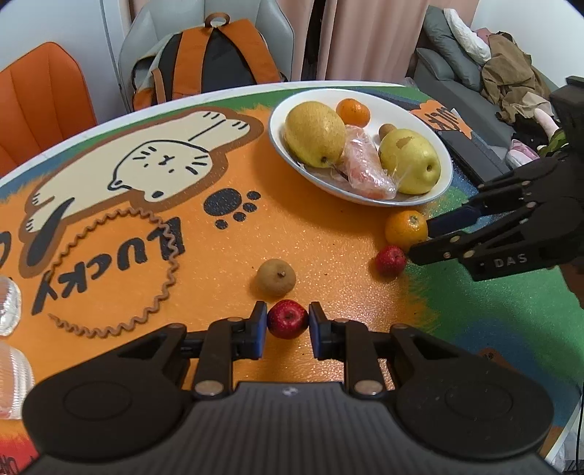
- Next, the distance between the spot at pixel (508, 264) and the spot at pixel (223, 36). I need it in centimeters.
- 72.1 cm
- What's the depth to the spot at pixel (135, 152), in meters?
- 0.286 m
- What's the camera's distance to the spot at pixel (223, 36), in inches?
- 20.3 in
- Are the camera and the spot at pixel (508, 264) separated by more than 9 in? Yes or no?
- No
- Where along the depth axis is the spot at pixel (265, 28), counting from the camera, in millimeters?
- 553 mm
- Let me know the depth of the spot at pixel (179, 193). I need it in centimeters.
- 25.2 cm
